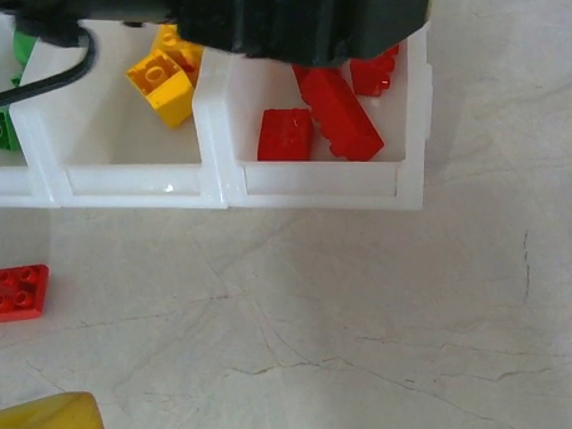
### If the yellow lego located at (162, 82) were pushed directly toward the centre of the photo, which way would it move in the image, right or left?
right

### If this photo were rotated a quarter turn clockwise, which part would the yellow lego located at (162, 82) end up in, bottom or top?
top

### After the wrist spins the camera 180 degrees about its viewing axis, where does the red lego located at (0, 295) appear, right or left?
right

